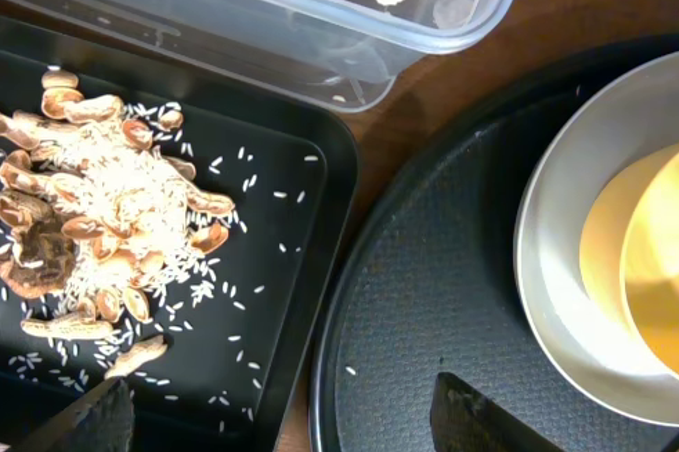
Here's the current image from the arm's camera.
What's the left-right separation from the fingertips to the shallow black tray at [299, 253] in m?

0.008 m right

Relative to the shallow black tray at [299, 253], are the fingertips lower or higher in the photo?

lower

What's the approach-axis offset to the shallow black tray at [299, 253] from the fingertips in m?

0.138 m

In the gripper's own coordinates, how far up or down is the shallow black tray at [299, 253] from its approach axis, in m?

0.038 m down

